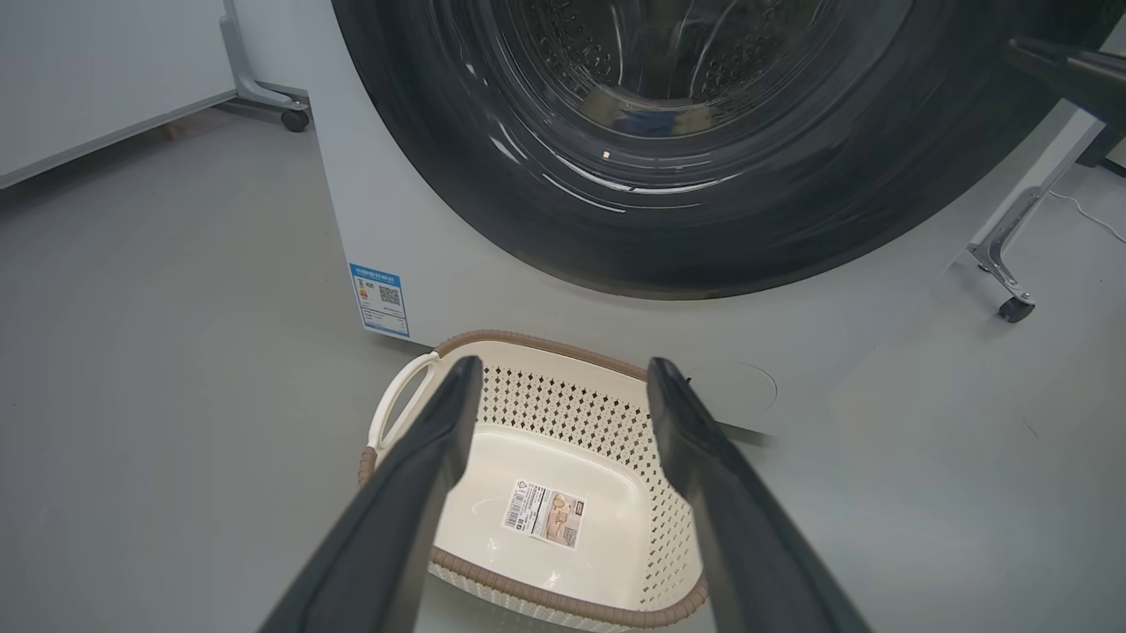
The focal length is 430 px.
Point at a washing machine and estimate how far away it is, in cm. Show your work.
Location: (682, 181)
Edges: (336, 216), (991, 216)
Apparent span = 991 - 336 = 655 px
Real span ≈ 58.8 cm
Distance = focal length × real span / apparent span = 430 × 58.8 / 655 = 38.6 cm
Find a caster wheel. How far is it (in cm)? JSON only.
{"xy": [1014, 310], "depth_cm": 85.3}
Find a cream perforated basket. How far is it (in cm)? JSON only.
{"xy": [565, 429], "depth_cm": 50.1}
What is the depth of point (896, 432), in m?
0.60
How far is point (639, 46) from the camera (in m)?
0.33
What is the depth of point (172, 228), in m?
0.73
